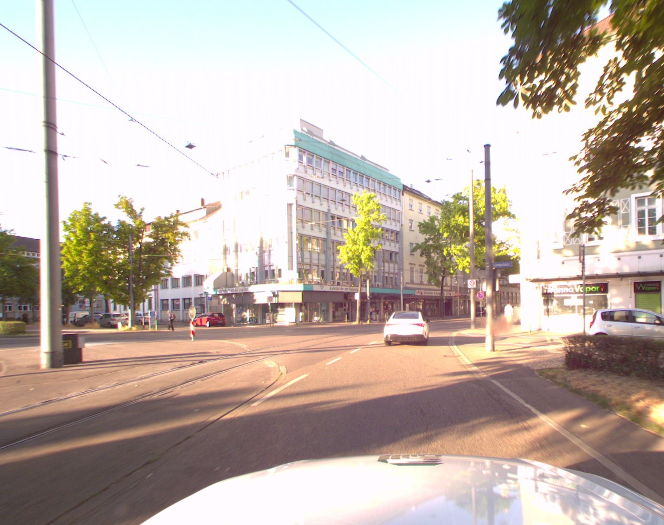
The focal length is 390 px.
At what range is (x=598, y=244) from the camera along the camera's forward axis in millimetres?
20988

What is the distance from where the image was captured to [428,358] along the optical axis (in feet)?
38.9

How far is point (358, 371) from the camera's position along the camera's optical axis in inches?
378

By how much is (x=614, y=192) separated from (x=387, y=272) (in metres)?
47.2

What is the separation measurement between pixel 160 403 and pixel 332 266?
38572 mm

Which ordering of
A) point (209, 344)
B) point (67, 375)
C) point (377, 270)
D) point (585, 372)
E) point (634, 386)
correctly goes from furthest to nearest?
point (377, 270), point (209, 344), point (67, 375), point (585, 372), point (634, 386)

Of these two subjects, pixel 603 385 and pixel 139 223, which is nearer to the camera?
pixel 603 385

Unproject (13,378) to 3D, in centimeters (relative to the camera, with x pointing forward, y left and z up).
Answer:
(1047, 729, -276)

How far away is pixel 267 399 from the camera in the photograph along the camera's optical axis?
6.70 metres

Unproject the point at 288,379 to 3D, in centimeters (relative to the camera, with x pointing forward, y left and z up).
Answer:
(875, 91, -256)

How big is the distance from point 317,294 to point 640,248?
2794cm

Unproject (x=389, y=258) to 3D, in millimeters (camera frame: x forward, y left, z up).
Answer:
(53269, -8114, 580)

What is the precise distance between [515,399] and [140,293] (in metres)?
37.3

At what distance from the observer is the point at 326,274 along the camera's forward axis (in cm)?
4456

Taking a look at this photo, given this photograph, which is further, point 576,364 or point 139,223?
point 139,223

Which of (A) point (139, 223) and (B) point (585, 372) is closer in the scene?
(B) point (585, 372)

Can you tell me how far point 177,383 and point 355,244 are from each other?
34240 millimetres

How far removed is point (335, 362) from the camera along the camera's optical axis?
11.3 m

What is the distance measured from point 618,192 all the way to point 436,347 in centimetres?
1037

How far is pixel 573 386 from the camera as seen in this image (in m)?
6.34

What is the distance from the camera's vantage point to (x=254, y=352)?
14859 mm

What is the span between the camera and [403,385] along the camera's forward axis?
754 centimetres

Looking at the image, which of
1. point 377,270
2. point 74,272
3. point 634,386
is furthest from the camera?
point 377,270
